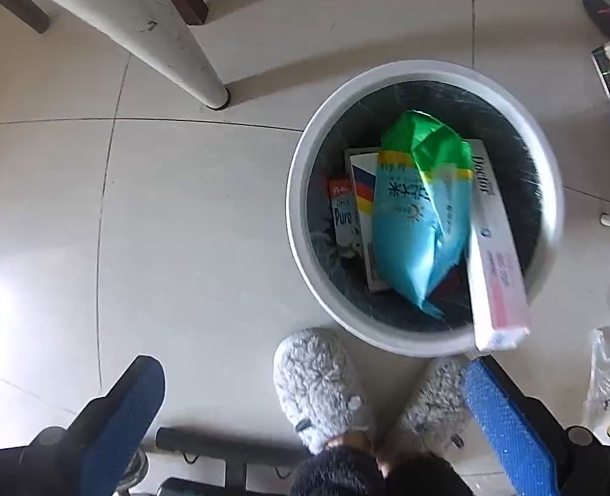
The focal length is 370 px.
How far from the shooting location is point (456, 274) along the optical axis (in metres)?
0.31

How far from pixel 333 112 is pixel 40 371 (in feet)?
2.49

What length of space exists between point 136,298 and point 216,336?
5.98 inches

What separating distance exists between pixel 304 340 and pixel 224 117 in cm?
35.9

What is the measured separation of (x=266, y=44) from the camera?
518 mm

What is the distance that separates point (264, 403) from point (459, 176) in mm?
479

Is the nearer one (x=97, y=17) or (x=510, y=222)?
(x=97, y=17)

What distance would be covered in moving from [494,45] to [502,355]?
546 mm

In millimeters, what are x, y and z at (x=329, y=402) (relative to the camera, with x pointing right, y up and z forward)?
(34, -218, 482)

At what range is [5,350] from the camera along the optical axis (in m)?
0.59

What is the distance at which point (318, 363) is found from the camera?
1.643 ft

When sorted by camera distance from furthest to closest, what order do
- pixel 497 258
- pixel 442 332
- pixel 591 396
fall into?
pixel 591 396 > pixel 442 332 > pixel 497 258

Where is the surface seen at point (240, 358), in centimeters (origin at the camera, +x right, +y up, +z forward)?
(-10.5, -17.9, 56.8)

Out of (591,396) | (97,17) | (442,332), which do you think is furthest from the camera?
(591,396)

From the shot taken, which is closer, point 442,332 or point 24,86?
point 442,332

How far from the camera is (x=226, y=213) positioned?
54.6 centimetres

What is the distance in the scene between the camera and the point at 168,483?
51.9 centimetres

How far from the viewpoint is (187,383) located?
0.58 m

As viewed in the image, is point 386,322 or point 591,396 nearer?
point 386,322

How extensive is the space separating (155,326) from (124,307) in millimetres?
65

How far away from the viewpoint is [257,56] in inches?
20.49

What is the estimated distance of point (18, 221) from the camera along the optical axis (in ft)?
1.84

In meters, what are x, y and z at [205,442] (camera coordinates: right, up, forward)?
(-0.180, -0.345, 0.570)
